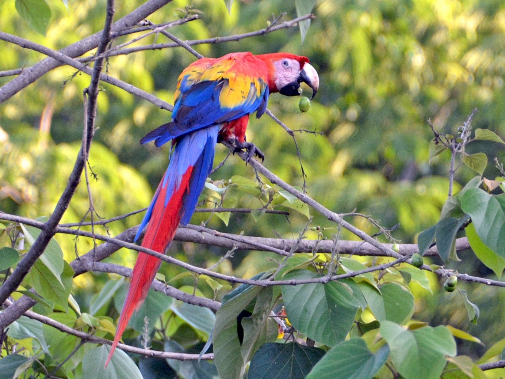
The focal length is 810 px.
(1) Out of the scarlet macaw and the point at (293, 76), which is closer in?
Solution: scarlet macaw
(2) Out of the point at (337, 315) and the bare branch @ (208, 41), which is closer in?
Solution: point at (337, 315)
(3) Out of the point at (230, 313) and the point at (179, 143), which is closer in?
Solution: point at (230, 313)
